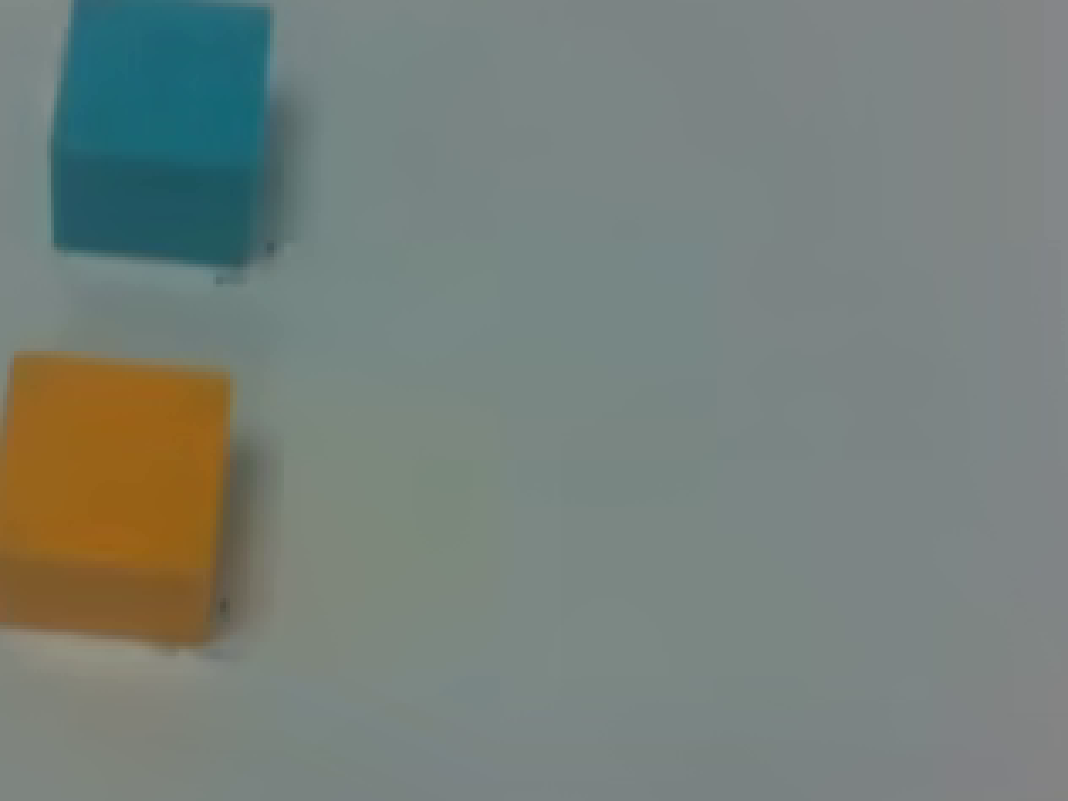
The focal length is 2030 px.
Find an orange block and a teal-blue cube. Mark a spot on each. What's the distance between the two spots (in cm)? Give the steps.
Orange block: at (116, 454), depth ≈ 35.8 cm
Teal-blue cube: at (160, 133), depth ≈ 39.1 cm
Gap in the image plane ≈ 6.1 cm
Depth gap = 39.1 − 35.8 = 3.3 cm
Distance = √(gap in the image plane² + depth gap²) = √(6.1² + 3.3²) = 6.9 cm
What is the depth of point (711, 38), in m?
0.460
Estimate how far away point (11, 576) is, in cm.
35.6
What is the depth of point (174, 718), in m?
0.374
